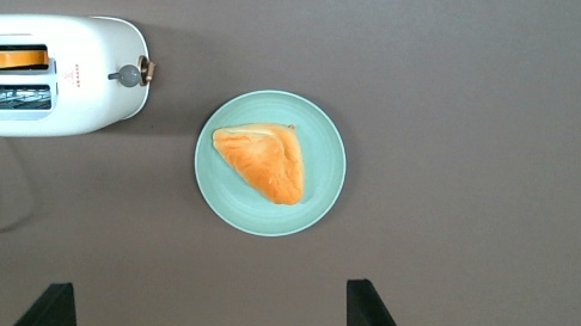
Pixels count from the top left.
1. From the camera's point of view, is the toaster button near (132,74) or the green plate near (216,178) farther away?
the green plate
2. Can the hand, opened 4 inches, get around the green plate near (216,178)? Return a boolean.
false
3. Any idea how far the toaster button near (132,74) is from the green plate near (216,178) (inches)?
8.2 inches
